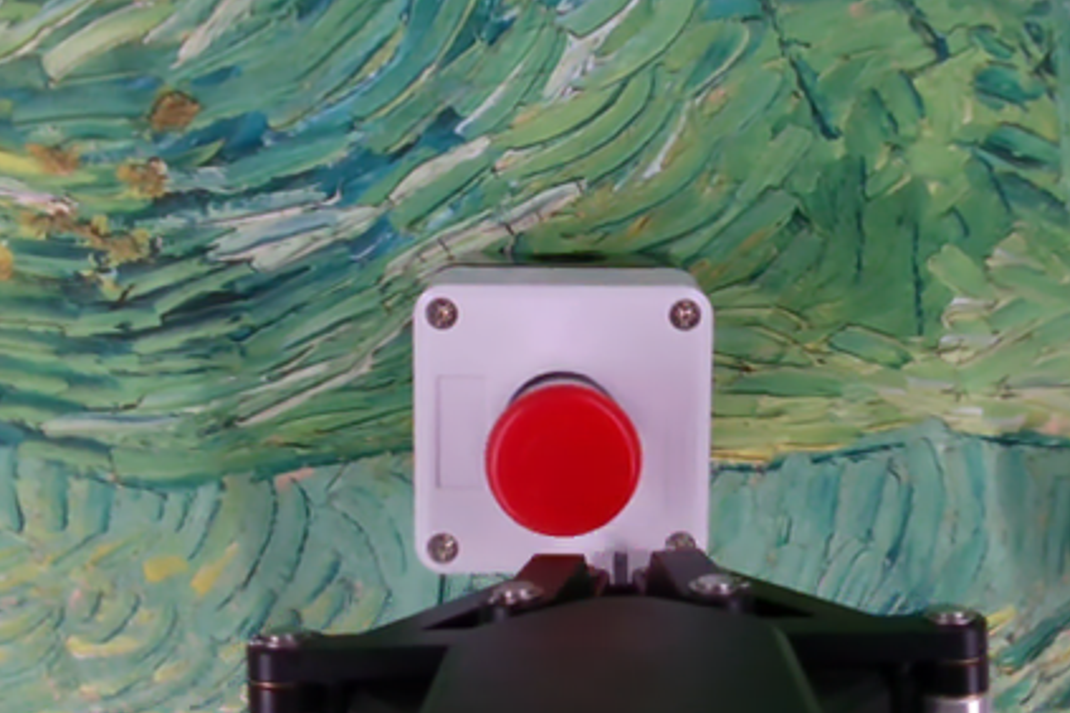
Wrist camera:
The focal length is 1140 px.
In the real world, how wide is the red button @ x=560, y=451?

2.9 cm

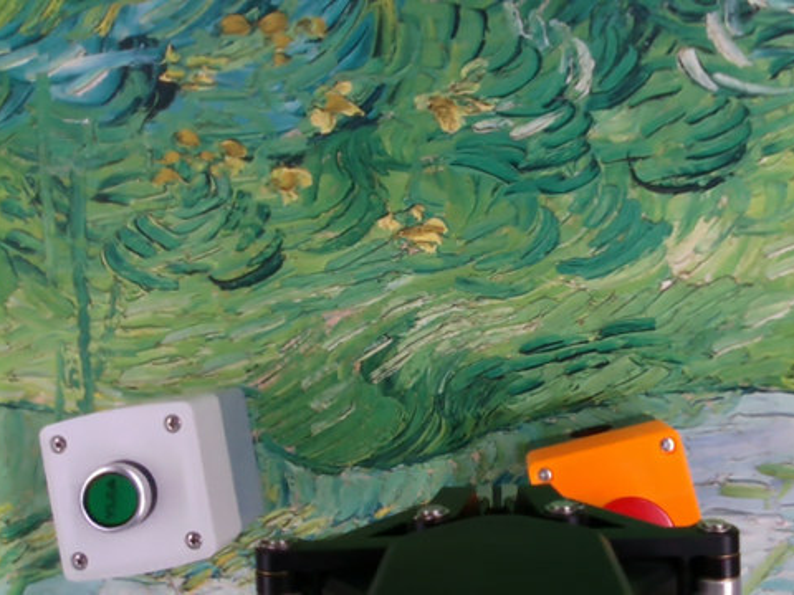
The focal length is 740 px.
In the real world, how wide is the green button @ x=111, y=495?

2.4 cm

